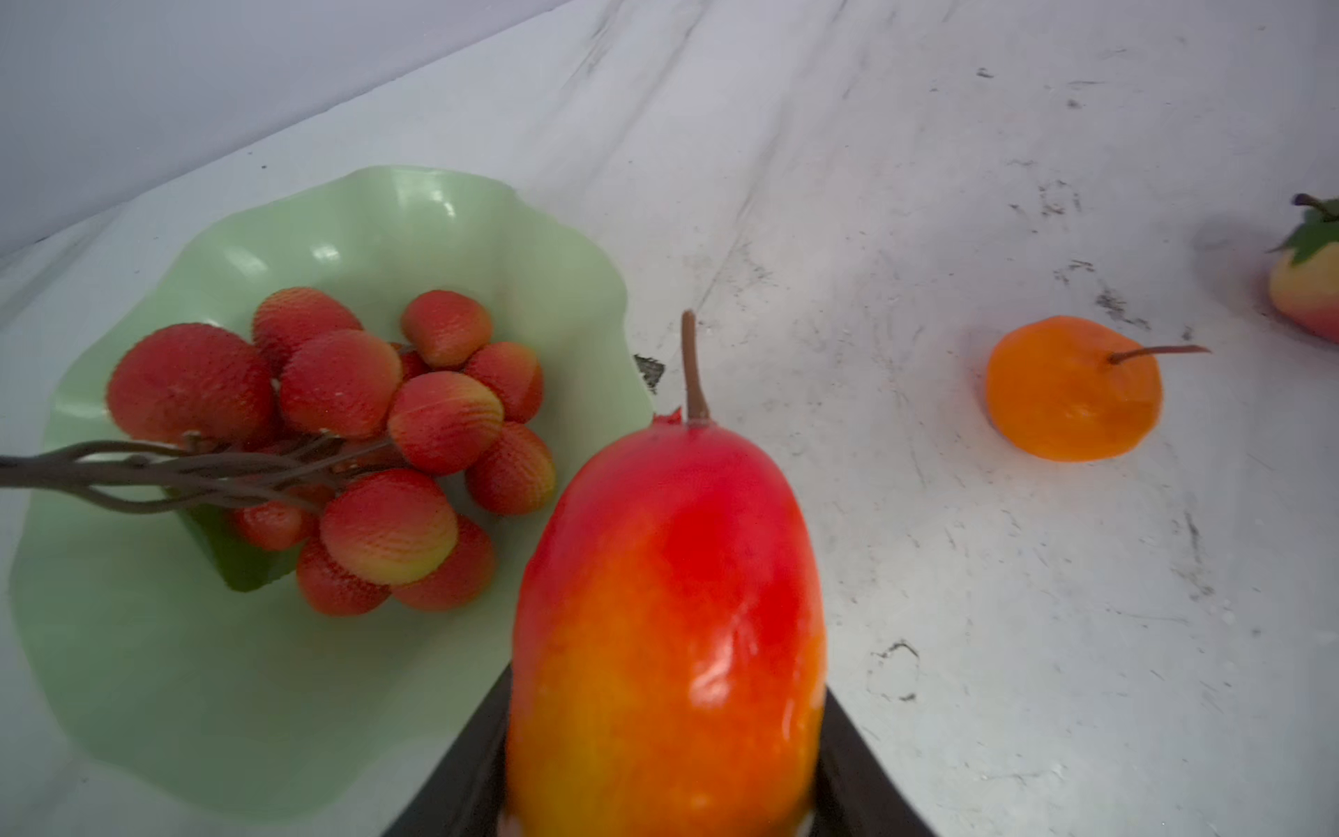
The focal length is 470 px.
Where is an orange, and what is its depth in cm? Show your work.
Pixel: (1071, 379)
Edges: (1072, 461), (1104, 326)
Apparent span = sqrt((1104 - 1072)**2 + (461 - 326)**2) = 139 px
Actual span ~ 5.5 cm
Depth = focal length * actual span / apparent span = 470 * 5.5 / 139 = 18.6 cm
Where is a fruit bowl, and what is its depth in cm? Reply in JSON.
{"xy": [244, 699], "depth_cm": 15.8}
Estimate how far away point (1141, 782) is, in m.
0.177
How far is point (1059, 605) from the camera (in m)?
0.199
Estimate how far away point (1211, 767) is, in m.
0.178
